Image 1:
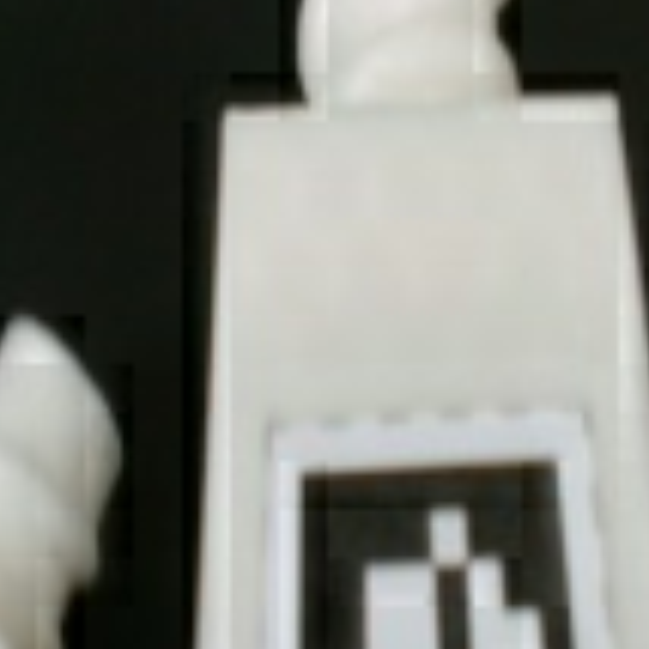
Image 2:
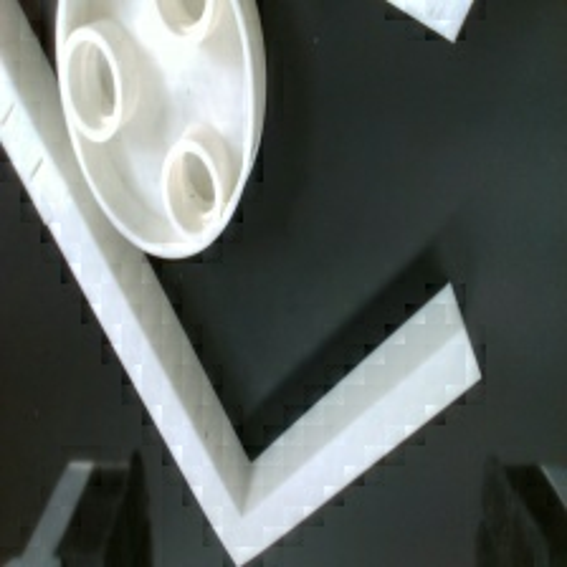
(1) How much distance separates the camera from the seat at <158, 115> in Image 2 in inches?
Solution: About 8.7 inches.
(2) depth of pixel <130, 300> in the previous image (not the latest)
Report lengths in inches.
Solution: Roughly 7.2 inches from the viewpoint.
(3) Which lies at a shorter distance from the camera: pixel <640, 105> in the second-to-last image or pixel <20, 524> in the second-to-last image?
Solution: Pixel <20, 524> in the second-to-last image is the nearer one.
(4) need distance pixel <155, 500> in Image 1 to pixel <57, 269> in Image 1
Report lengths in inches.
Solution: Close to 1.5 inches.
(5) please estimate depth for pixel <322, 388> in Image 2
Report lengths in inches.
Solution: 10.3 inches, roughly.
